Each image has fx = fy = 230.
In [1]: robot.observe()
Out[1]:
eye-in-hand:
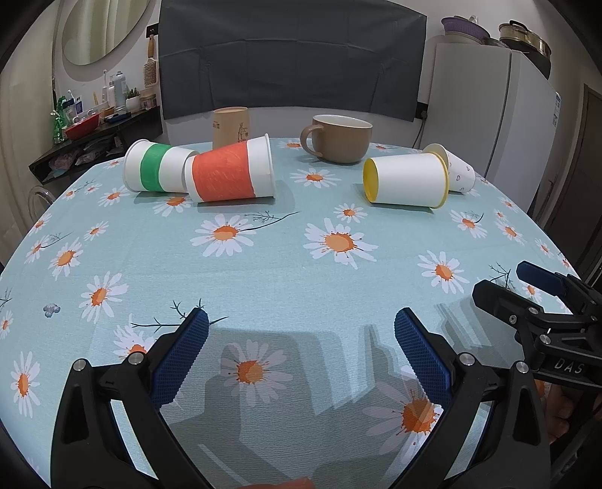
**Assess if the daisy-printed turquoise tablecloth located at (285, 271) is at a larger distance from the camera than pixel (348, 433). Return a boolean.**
true

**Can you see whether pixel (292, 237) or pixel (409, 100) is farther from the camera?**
pixel (409, 100)

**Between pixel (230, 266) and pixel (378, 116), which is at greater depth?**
pixel (378, 116)

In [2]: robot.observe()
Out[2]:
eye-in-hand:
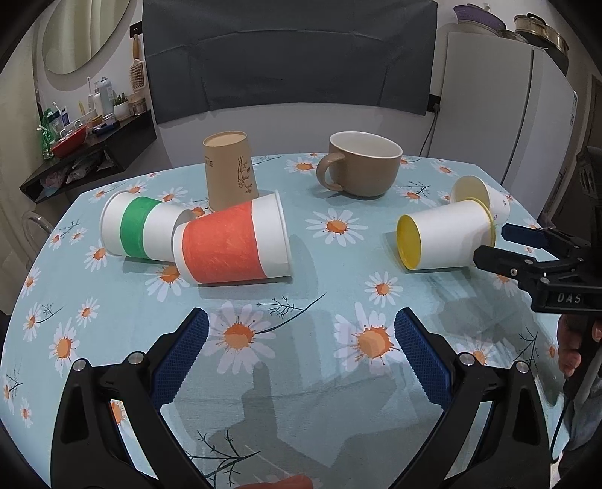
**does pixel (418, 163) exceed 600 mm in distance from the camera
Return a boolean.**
false

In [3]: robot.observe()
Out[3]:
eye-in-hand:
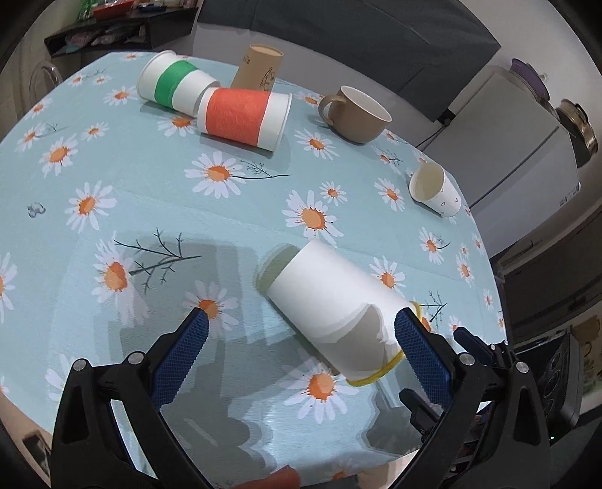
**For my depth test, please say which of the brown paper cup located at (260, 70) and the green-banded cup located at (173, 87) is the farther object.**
brown paper cup

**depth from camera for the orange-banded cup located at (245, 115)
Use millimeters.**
194

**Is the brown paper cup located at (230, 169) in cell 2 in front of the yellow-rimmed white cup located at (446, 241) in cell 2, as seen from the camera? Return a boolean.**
false

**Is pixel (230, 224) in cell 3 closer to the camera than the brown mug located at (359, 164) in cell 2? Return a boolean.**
true

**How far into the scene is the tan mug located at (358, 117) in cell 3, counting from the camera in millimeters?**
296

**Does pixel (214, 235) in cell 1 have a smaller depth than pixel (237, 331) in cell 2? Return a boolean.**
false

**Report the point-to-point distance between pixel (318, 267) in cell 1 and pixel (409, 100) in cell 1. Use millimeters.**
1082

